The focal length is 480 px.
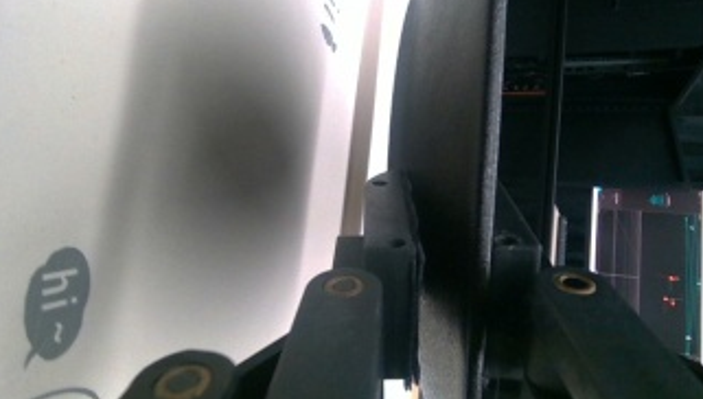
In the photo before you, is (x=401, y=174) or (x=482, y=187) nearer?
(x=482, y=187)

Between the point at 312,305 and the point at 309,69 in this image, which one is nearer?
the point at 312,305

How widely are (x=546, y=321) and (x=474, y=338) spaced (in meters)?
0.012

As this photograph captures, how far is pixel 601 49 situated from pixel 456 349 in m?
1.547

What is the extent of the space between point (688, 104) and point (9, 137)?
2.232 metres

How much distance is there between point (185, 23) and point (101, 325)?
109mm

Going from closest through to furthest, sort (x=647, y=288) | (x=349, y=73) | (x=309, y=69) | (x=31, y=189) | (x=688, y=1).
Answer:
(x=31, y=189) < (x=309, y=69) < (x=349, y=73) < (x=688, y=1) < (x=647, y=288)

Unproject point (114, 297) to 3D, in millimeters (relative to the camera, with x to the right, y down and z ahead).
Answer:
(-77, 32, 163)

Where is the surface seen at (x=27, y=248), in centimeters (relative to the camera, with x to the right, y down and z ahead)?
(-8.9, 1.3, 13.8)

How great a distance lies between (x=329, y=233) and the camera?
291mm

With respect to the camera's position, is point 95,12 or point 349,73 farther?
point 349,73

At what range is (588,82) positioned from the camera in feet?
6.072

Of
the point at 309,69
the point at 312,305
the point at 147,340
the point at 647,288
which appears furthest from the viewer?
the point at 647,288

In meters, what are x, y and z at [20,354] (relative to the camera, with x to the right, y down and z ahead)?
(-0.090, 0.042, 0.139)

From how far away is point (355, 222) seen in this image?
31.4cm

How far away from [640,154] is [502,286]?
1816mm

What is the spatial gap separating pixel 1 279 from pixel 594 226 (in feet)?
5.598

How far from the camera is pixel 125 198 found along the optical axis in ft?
0.538

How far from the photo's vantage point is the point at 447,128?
0.087 metres

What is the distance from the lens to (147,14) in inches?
6.46

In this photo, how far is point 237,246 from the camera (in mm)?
217

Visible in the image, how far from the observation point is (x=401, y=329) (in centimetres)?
8.4

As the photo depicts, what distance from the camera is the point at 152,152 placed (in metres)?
0.172
